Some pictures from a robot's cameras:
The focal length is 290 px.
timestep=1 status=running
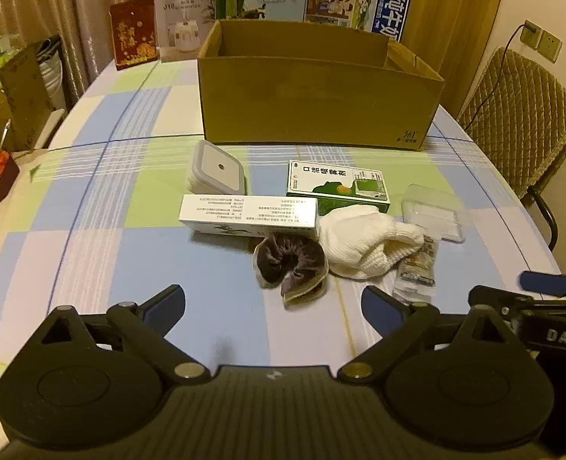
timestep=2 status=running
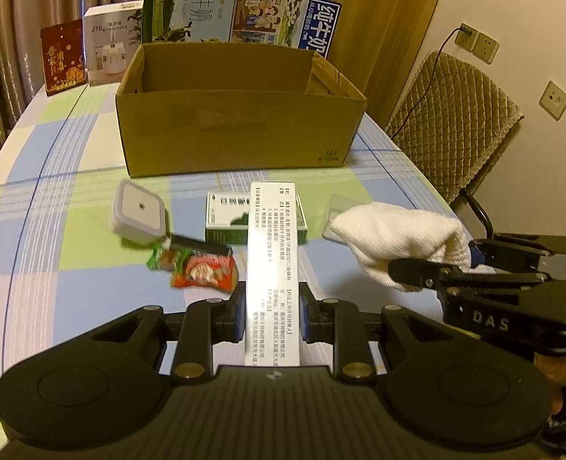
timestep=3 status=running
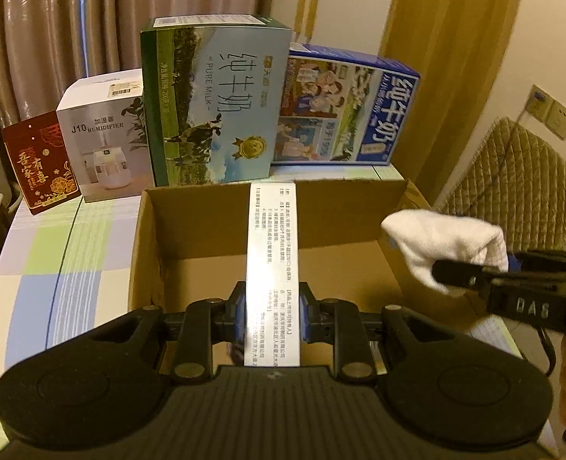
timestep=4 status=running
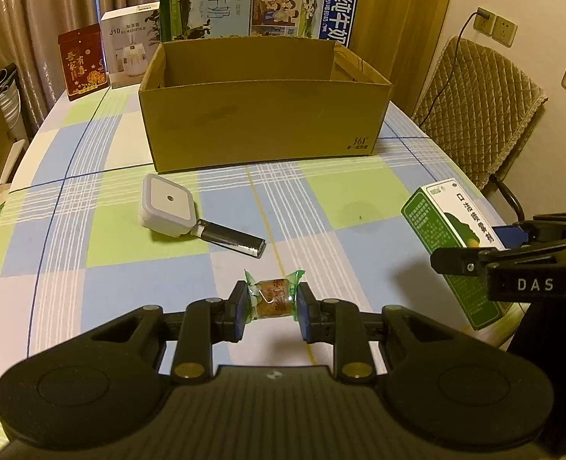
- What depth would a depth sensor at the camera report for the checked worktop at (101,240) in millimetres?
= 291
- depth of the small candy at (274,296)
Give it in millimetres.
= 151
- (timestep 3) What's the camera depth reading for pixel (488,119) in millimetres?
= 718
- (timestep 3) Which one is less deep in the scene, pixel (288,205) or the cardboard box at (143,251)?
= pixel (288,205)
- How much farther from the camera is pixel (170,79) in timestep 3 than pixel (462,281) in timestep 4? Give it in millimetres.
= 142
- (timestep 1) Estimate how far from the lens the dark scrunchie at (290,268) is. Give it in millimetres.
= 251
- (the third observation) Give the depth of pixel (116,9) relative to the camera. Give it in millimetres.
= 763
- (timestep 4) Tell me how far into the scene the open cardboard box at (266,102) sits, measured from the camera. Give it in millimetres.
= 322
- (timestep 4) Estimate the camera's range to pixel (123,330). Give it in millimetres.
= 81
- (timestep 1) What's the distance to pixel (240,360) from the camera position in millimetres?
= 215
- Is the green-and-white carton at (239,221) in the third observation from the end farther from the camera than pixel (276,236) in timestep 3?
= Yep.
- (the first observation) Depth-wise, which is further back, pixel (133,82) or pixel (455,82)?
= pixel (455,82)
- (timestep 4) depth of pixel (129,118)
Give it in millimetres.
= 455
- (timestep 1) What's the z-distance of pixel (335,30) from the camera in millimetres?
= 424
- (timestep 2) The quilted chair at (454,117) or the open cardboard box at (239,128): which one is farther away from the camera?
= quilted chair
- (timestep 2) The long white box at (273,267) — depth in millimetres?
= 140
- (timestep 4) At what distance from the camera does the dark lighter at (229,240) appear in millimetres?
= 303
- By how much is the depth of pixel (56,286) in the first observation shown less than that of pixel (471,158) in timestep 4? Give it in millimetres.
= 551
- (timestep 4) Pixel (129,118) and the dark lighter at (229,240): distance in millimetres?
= 353
